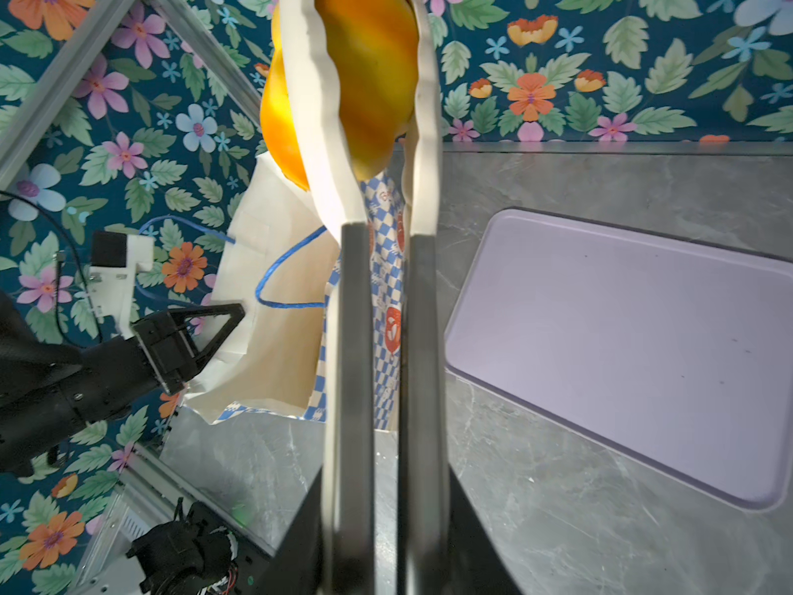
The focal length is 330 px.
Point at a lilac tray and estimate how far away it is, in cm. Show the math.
Location: (647, 337)
Opposite edges: (609, 447), (652, 235)
Size in the image = √((652 - 609)² + (447 - 235)²) = 216 px
Actual size ≈ 27.4 cm
Distance from the camera = focal length · actual size / size in the image = 330 · 27.4 / 216 = 41.9 cm
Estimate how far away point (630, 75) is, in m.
0.46
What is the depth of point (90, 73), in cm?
54.1
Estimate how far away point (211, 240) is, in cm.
77.4
